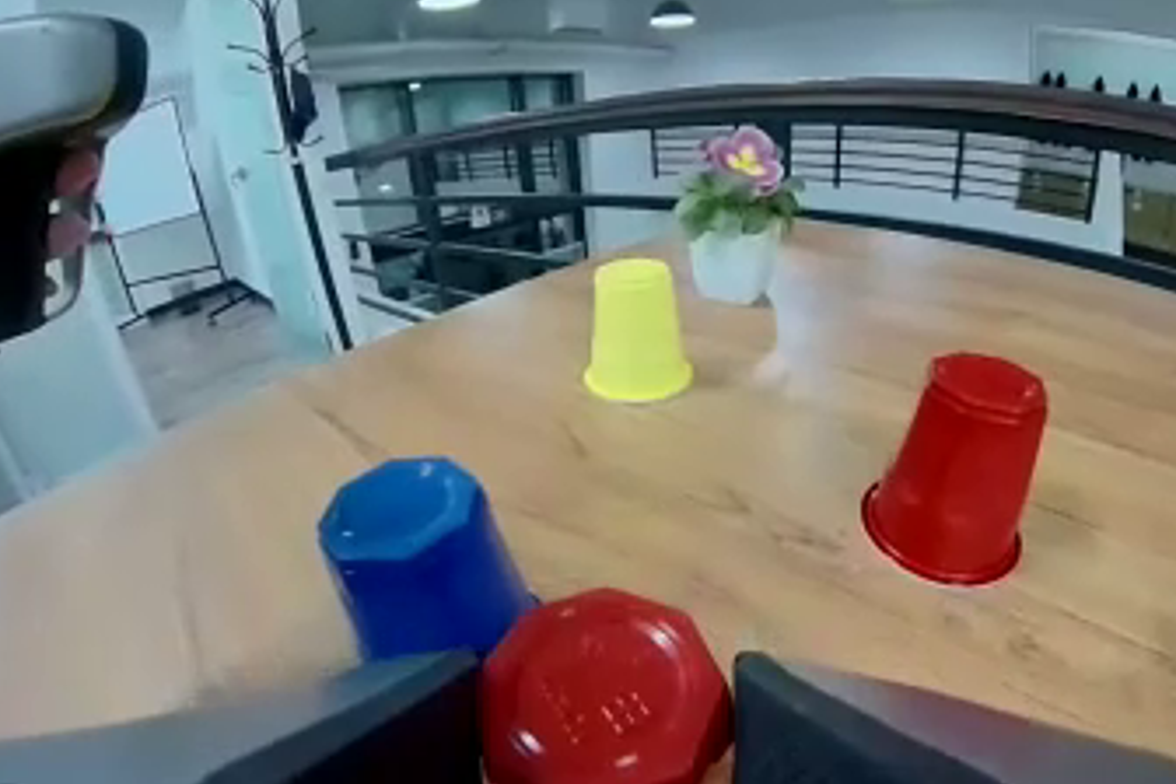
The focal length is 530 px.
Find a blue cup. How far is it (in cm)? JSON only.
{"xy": [411, 540], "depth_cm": 12.6}
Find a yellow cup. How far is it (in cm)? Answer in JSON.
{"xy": [635, 306], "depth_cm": 31.7}
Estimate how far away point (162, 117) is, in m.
2.92
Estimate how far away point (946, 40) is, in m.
3.97
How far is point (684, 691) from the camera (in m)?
0.09
